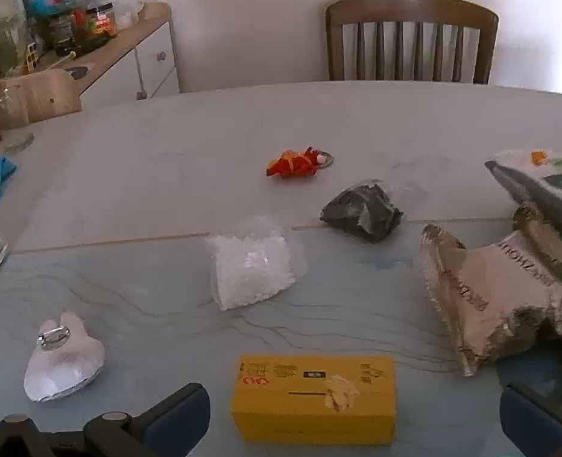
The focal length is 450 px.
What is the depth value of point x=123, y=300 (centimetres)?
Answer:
around 28.2 centimeters
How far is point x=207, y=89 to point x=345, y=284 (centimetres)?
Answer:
around 106.1 centimeters
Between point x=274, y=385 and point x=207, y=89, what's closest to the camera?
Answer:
point x=274, y=385
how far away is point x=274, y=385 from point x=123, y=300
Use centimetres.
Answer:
around 14.2 centimeters
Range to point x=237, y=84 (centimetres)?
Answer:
around 120.7 centimeters
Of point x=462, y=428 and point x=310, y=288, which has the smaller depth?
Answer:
point x=462, y=428
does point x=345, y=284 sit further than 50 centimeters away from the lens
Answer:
no
